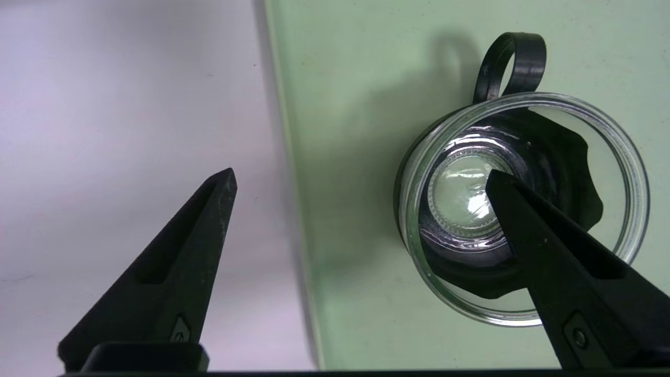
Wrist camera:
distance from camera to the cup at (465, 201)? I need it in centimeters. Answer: 15.6
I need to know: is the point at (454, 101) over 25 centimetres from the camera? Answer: No
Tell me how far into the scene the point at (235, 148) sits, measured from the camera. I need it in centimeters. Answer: 15.8
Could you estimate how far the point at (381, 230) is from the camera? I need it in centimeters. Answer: 15.9
